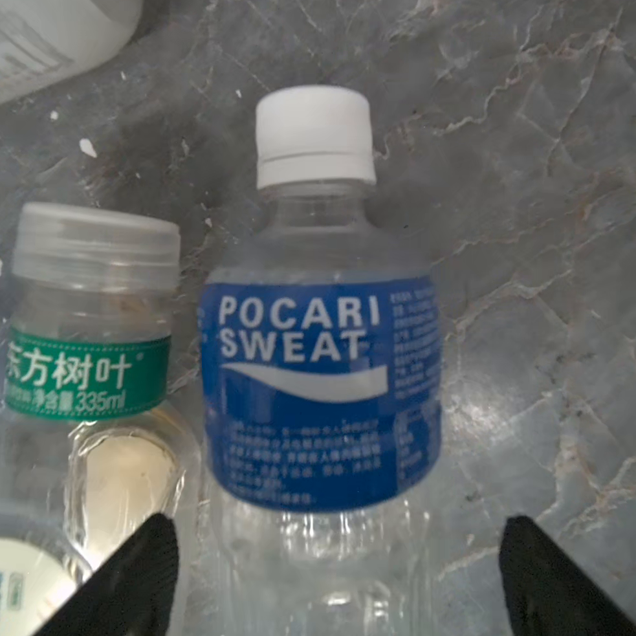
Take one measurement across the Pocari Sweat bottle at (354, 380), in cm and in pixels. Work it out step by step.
Real span ~ 5.6 cm
Edge pixels: (204, 380), (439, 380)
Apparent span = 439 - 204 = 235 px
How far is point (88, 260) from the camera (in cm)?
11.2
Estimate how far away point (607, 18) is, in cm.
14.4
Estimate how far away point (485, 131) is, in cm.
14.8
